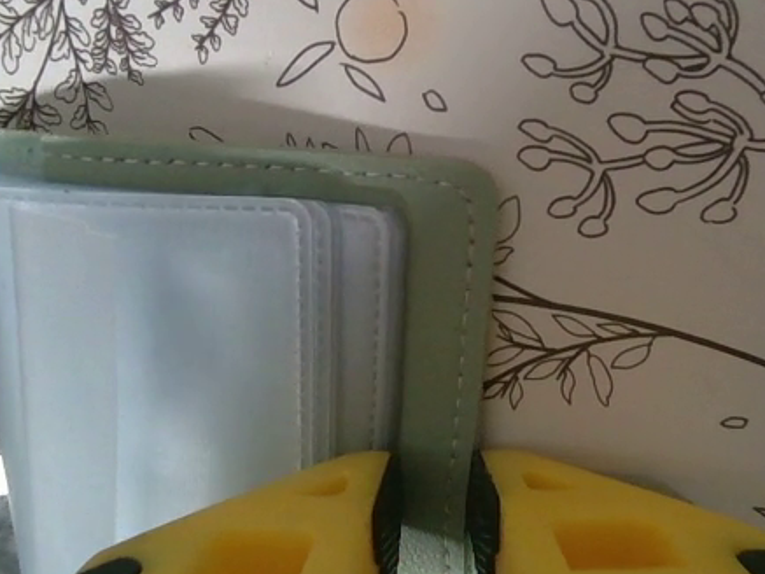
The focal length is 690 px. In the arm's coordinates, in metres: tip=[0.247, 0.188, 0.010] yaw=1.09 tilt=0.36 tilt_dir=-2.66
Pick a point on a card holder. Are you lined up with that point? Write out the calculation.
Card holder: pixel (189, 349)
Where the gripper would land: (435, 478)
Offset right in the image: about -0.033 m
Offset up in the image: about 0.016 m
Image right, in the arm's axes = (cos(yaw), sin(yaw)) = (cos(1.09), sin(1.09)) = (0.462, 0.887)
Image up, in the arm's axes = (-sin(yaw), cos(yaw)) = (-0.887, 0.462)
Move = offset right * image right + offset up * image up = -0.033 * (0.462, 0.887) + 0.016 * (-0.887, 0.462) = (-0.029, -0.022) m
Target = tip + move = (0.247, 0.188) + (-0.029, -0.022) = (0.218, 0.166) m
Distance to move = sqrt((-0.029)^2 + (-0.022)^2) = 0.036 m
Lined up (within 0.02 m)? 0.036 >= 0.02, so no
